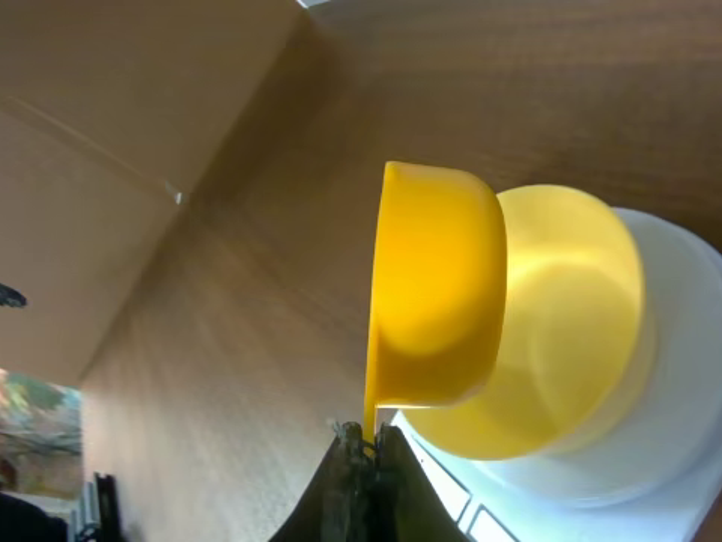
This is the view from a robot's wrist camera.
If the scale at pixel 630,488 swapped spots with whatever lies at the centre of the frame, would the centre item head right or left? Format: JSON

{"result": "right"}

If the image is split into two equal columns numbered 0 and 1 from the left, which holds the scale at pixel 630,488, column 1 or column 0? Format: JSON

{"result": "column 1"}

